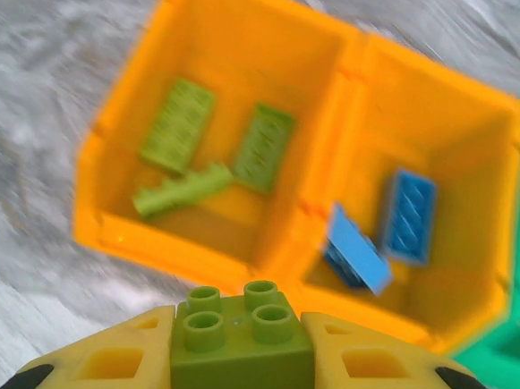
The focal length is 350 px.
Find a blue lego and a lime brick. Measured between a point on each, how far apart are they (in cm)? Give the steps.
Blue lego: pixel (407, 228), depth ~ 25.2 cm
Lime brick: pixel (242, 349), depth ~ 7.1 cm
Offset in the image plane ~ 12.2 cm
Depth offset = 25.2 - 7.1 = 18.1 cm
Straight-line distance = sqrt(offset in the image plane**2 + depth offset**2) = sqrt(12.2**2 + 18.1**2) = 21.8 cm
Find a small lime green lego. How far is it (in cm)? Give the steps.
Pixel: (168, 147)
Edges: (156, 115), (201, 136)
Size in pixels = sqrt((201 - 156)**2 + (136 - 115)**2) = 50 px
True size ~ 3.3 cm
Depth = focal length * true size / size in pixels = 350 * 3.3 / 50 = 23.1 cm
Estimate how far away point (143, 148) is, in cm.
23.3
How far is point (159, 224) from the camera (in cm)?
24.5
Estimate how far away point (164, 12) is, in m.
0.20
